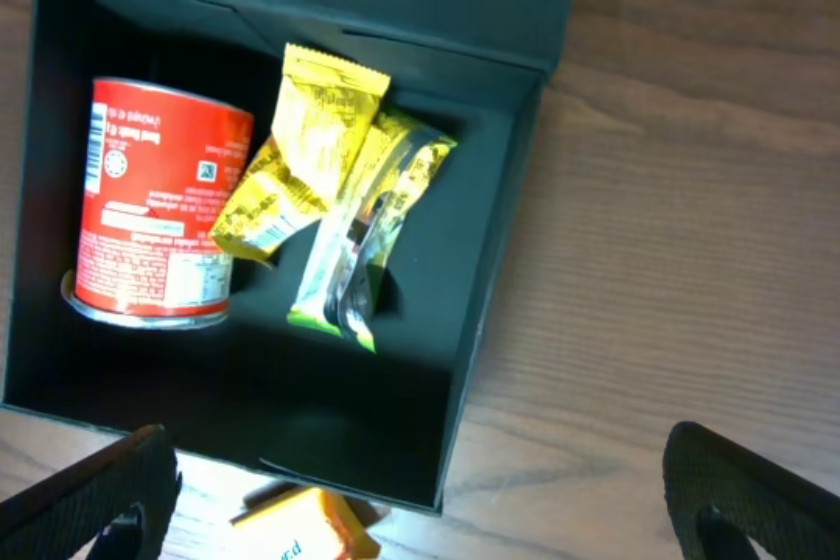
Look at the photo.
What is the depth gap between the gripper fingertips and the yellow-green snack packet at x=405, y=150, along the approach direction only?
16.2 cm
